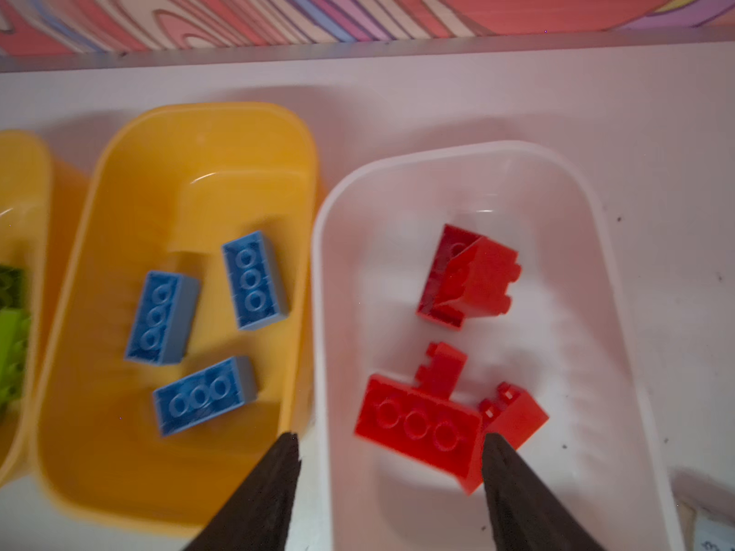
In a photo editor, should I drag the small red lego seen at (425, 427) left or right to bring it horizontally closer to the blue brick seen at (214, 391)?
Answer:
Left.
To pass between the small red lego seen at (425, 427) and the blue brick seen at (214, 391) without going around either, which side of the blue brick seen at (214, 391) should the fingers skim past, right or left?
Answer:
Right.
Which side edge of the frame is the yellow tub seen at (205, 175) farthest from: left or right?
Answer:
Right.
